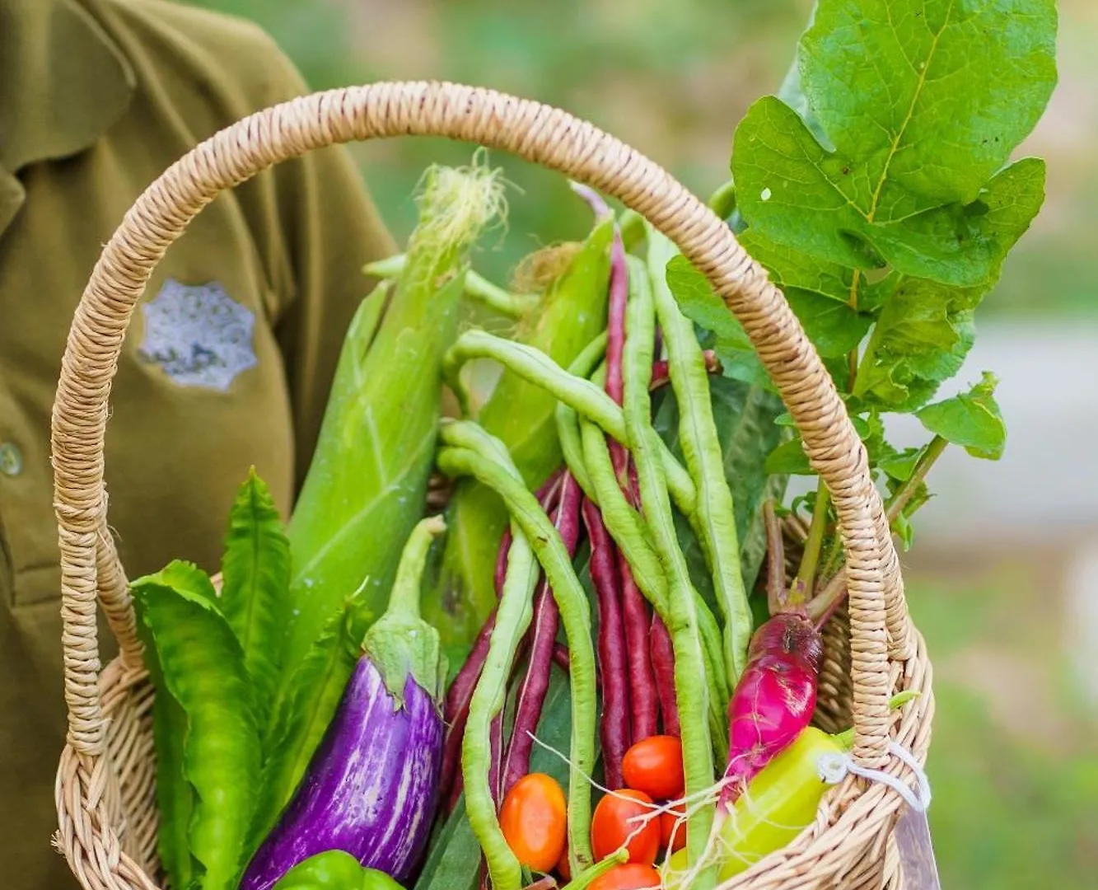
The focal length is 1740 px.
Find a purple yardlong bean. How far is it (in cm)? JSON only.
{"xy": [540, 645], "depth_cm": 74.5}
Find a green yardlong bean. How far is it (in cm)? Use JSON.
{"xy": [704, 461], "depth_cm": 75.4}
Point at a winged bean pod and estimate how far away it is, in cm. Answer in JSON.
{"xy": [207, 714], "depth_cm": 72.6}
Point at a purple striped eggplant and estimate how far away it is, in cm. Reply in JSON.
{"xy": [372, 747], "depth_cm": 71.7}
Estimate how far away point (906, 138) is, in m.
0.682
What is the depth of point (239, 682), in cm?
73.6
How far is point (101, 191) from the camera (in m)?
0.848
